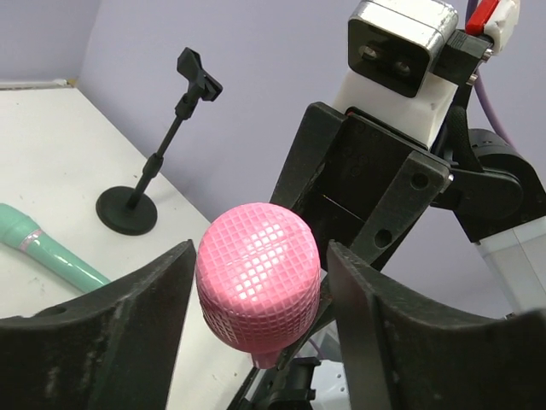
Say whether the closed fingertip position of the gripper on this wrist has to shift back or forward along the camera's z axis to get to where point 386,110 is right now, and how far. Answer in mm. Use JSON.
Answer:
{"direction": "forward", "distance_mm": 27}

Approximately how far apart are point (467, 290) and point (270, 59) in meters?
0.58

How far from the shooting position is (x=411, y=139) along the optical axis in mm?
174

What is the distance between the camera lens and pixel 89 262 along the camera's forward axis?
524 millimetres

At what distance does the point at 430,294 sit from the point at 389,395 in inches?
26.89

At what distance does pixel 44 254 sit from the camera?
463mm

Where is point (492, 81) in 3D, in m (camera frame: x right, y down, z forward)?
(0.330, -0.193, 0.501)

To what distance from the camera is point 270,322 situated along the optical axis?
3.71 inches

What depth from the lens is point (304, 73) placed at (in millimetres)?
608

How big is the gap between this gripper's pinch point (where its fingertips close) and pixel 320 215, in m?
0.07

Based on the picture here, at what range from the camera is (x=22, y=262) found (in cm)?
46.6

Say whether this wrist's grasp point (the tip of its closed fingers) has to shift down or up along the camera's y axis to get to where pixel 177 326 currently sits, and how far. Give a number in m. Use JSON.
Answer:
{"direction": "down", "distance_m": 0.025}

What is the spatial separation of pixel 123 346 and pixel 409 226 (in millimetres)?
137

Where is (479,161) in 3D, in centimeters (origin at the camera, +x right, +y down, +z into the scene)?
(14.2, -3.4, 23.1)

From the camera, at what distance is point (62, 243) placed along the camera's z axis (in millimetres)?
517

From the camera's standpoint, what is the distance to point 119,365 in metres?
0.08

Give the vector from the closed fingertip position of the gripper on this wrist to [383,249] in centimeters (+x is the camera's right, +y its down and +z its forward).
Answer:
(6.1, 0.2, 1.9)

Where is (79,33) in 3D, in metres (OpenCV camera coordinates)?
(-0.425, -0.381, 0.718)

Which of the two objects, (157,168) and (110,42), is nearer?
(157,168)

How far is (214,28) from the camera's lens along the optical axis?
0.64m

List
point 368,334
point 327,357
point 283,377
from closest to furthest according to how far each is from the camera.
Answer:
point 368,334 → point 283,377 → point 327,357

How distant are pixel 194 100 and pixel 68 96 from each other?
0.45 metres

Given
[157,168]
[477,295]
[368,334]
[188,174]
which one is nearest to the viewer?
[368,334]

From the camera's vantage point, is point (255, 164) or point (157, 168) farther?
point (255, 164)

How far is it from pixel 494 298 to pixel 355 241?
61.4 cm

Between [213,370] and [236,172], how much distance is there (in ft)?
1.29

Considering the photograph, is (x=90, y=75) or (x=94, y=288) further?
(x=90, y=75)
